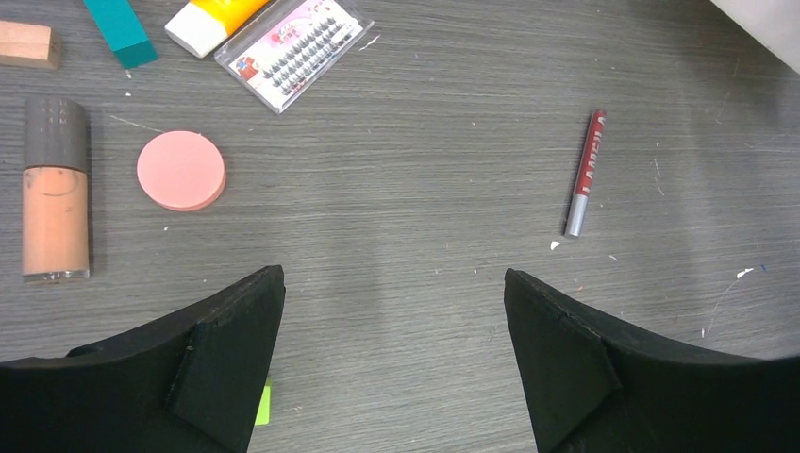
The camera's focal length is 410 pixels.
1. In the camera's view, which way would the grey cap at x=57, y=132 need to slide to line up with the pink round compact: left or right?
right
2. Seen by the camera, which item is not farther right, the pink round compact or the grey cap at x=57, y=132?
the grey cap
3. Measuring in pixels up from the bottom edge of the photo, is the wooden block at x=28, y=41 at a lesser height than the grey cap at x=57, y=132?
no
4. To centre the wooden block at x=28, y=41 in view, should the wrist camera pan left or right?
left
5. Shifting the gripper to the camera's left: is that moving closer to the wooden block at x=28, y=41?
yes
